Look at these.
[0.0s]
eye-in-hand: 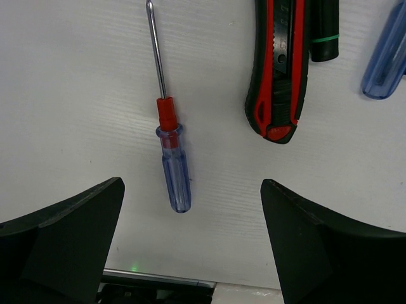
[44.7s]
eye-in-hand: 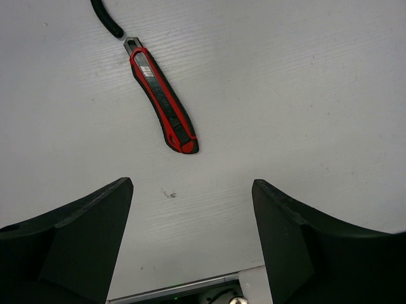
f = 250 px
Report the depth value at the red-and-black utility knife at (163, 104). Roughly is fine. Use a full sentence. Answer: The estimated depth of the red-and-black utility knife at (163, 104) from the camera is 30 cm.
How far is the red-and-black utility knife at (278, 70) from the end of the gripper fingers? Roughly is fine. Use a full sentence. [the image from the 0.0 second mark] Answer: Measured at the fingertips, my distance to the red-and-black utility knife at (278, 70) is 9 cm.
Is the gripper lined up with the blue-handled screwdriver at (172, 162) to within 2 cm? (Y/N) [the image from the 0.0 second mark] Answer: N
